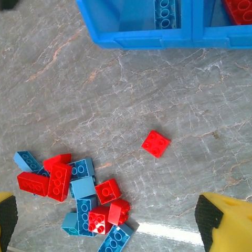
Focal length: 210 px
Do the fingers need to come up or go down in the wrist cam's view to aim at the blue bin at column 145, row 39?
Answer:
up
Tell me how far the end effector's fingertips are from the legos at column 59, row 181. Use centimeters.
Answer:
29.8 cm
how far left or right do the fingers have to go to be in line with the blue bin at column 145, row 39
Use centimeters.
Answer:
right: 5.7 cm
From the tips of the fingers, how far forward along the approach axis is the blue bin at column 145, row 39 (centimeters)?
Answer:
24.8 cm
